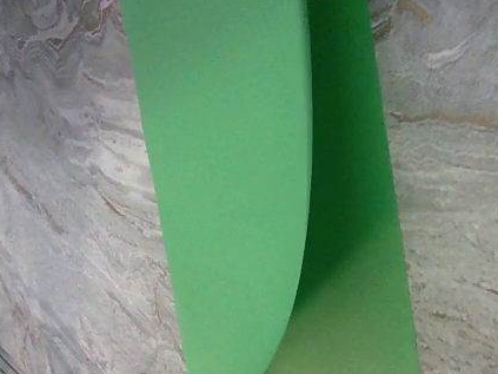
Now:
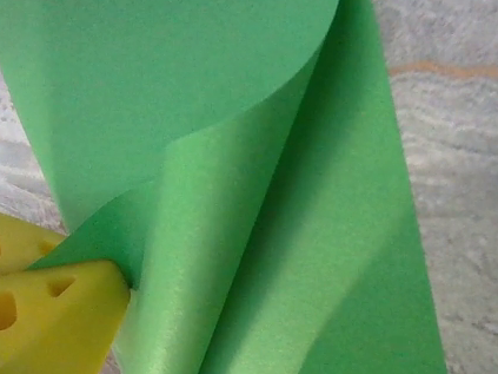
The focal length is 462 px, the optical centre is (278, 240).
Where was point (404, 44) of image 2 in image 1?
[423, 102]
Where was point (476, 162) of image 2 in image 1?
[468, 174]
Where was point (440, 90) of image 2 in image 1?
[445, 130]
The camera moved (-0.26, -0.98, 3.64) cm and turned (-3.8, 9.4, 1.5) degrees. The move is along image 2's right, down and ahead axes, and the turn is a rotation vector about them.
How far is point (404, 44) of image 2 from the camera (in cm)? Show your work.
In image 1: (423, 102)
Lens distortion: small
With the camera's turn undone = (423, 102) rotated by (3.8, -9.4, -1.5) degrees = (341, 71)
Shift in x = 341 - 404 = -63 px
Pixels from centre = 341 - 278 = 63 px
Depth = (focal length * move right - pixels from centre * move ahead) / shift = (462 * (-0.26) - 63 * 3.64) / (-63) = (-120.12 - 229.32) / (-63) = -349.44 / (-63) = 5.5 cm
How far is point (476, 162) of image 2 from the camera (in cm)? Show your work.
In image 1: (468, 174)
Lens distortion: small
With the camera's turn undone = (468, 174) rotated by (3.8, -9.4, -1.5) degrees = (384, 143)
Shift in x = 384 - 476 = -92 px
Pixels from centre = 384 - 278 = 106 px
Depth = (focal length * move right - pixels from centre * move ahead) / shift = (462 * (-0.26) - 106 * 3.64) / (-92) = (-120.12 - 385.84) / (-92) = -505.96 / (-92) = 5.5 cm
